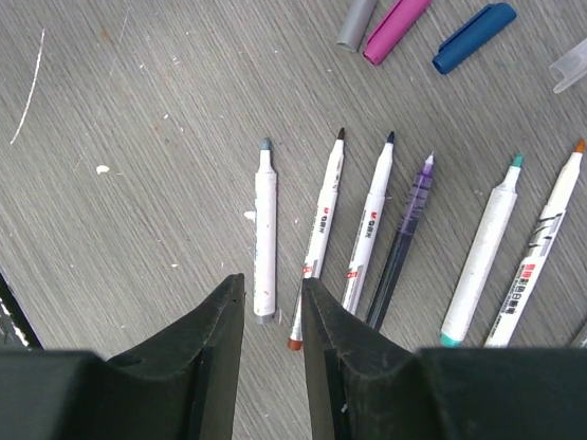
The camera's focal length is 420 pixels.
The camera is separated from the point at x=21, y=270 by 29.0 centimeters.
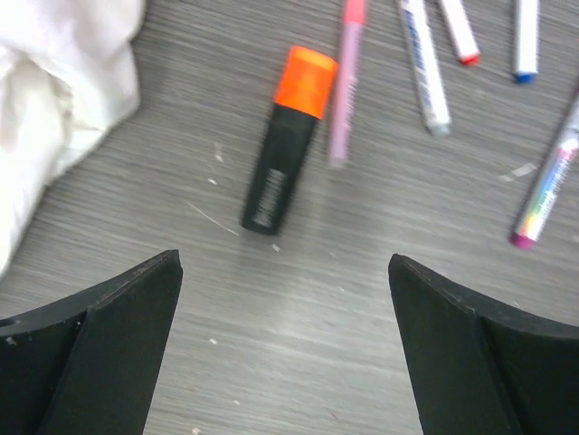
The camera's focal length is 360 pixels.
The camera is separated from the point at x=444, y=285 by 10.4 centimeters.
